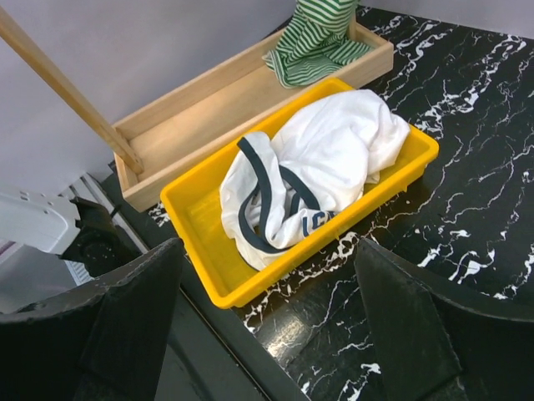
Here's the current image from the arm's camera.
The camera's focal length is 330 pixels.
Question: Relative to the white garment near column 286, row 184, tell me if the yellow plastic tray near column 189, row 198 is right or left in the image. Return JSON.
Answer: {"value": "left"}

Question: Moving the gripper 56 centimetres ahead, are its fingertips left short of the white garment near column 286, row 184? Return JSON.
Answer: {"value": false}

